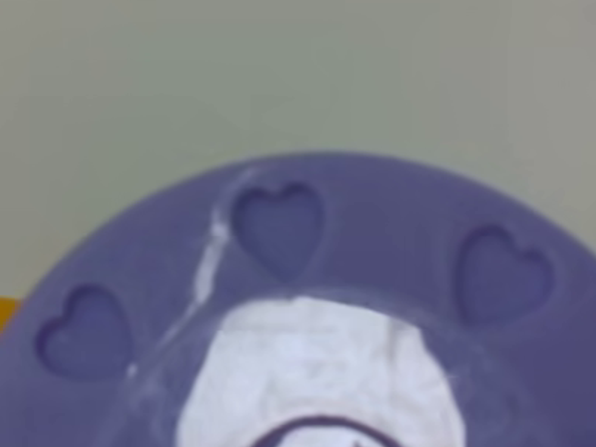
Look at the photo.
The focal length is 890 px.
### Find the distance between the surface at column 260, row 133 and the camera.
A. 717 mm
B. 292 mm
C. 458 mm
B

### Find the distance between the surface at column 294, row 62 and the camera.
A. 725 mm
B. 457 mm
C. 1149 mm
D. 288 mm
D

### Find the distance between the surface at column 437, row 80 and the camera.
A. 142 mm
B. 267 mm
B

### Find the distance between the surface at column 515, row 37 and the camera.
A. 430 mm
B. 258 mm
B

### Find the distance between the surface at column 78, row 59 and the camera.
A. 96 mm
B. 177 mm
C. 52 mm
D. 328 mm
D

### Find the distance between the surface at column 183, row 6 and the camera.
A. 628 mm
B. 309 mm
B

